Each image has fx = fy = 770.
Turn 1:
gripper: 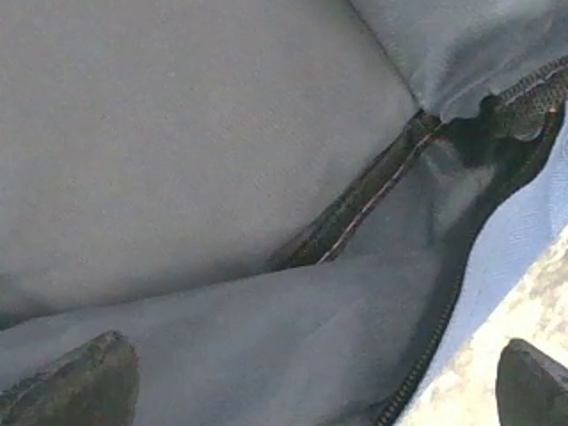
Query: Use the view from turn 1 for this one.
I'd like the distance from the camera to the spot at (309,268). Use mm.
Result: 219 millimeters
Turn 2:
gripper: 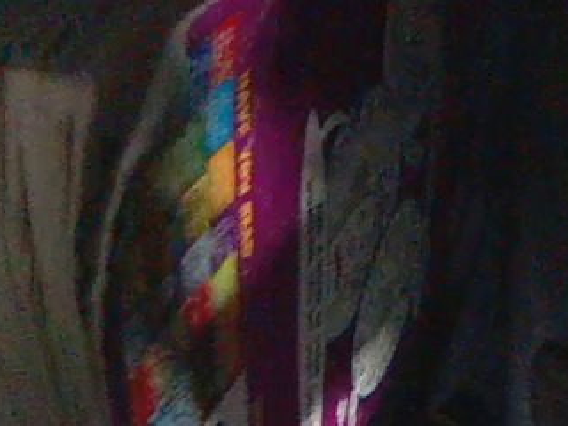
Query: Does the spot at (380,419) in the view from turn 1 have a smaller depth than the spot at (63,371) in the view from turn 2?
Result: no
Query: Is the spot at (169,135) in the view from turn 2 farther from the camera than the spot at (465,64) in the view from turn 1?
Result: no
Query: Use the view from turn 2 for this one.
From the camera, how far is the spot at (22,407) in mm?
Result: 83 millimeters
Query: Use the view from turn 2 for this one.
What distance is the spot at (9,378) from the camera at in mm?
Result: 82 millimeters
